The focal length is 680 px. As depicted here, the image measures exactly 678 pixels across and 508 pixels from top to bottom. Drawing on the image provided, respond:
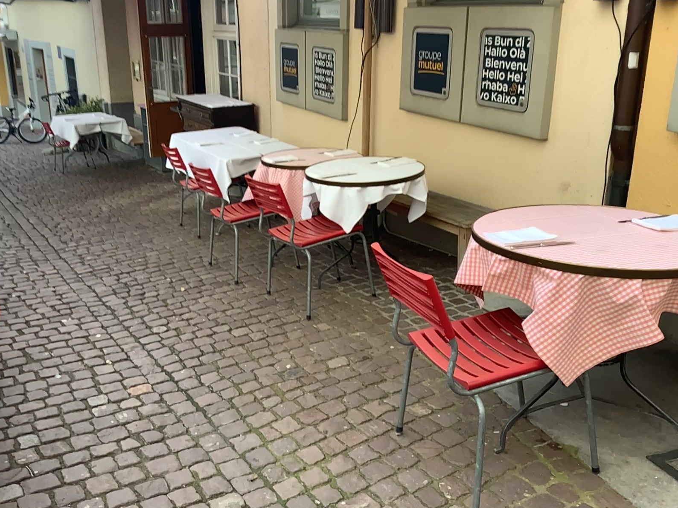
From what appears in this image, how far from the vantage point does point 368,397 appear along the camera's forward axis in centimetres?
283

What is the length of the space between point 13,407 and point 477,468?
1892 mm

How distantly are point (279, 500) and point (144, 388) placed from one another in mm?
1045

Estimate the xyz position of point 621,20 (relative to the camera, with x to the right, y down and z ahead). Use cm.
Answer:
(130, -108, 317)

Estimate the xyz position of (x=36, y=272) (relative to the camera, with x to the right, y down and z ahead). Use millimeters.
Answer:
(-2120, 135, 4690)

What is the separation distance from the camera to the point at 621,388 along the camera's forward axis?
2775 mm

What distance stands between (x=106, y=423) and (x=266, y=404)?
0.64 metres

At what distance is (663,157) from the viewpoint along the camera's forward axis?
314cm

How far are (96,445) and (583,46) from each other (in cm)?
294

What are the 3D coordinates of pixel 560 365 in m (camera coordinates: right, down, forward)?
(0.66, 0.33, 2.05)

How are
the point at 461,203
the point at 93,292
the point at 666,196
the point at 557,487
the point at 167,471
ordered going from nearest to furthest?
the point at 557,487 → the point at 167,471 → the point at 666,196 → the point at 93,292 → the point at 461,203

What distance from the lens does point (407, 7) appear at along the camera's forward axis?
15.9 ft

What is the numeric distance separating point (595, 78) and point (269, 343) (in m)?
2.11

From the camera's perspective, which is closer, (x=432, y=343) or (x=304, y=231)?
(x=432, y=343)

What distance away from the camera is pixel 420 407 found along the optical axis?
106 inches

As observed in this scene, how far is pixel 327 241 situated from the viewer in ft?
12.7

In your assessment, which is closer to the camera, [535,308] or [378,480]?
[535,308]

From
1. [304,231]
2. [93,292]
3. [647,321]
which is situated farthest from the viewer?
[93,292]

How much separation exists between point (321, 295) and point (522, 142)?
1472 mm

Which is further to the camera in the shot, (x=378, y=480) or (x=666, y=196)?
(x=666, y=196)

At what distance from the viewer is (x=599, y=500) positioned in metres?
2.11

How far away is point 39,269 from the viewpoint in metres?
4.76

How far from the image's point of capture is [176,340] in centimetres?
352
